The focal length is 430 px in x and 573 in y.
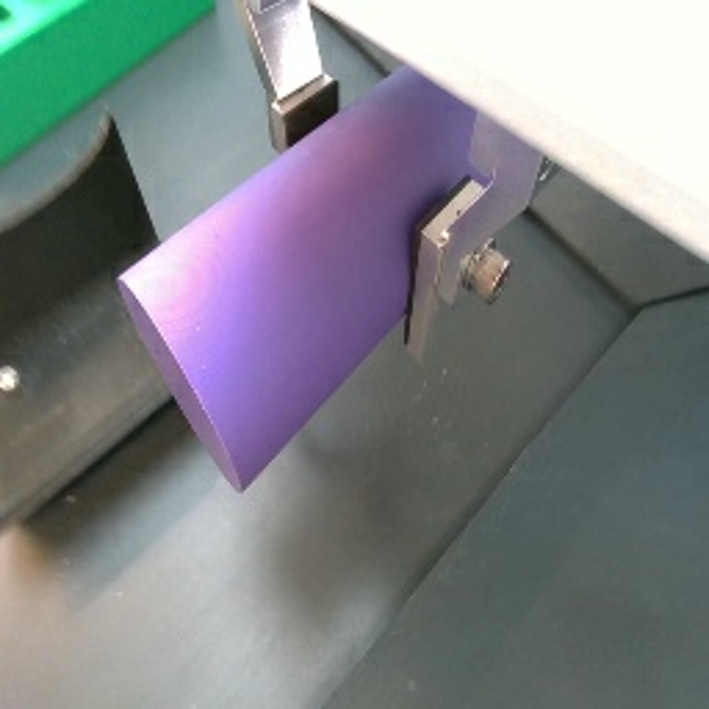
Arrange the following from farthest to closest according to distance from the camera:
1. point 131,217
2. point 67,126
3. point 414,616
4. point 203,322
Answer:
point 67,126
point 131,217
point 414,616
point 203,322

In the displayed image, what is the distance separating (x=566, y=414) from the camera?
222 millimetres

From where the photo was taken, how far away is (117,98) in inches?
13.45

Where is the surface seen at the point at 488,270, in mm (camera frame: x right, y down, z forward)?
(37, -16, 111)

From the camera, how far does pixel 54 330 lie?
24.5cm

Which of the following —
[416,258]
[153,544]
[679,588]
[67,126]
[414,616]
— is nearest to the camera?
[416,258]

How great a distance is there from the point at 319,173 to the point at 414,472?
14.3 cm

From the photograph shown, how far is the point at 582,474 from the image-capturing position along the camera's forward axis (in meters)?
0.19

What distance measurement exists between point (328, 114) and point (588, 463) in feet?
0.52

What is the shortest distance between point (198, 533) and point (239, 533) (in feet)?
0.07

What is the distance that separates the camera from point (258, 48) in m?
0.12

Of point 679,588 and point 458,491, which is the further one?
point 458,491

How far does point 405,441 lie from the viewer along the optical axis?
0.753 feet

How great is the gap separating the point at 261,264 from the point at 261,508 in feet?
0.45

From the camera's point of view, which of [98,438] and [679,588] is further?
[98,438]

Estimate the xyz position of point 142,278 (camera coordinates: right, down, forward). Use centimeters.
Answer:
(-4.6, -1.3, 9.8)

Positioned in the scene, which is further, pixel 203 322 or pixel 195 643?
pixel 195 643

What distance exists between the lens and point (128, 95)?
1.124 feet

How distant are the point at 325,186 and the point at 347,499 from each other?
13.7cm

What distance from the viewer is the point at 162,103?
339mm

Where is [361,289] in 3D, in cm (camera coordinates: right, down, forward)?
(0.4, -1.3, 11.3)

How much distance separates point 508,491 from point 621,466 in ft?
0.16

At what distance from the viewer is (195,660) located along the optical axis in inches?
7.38
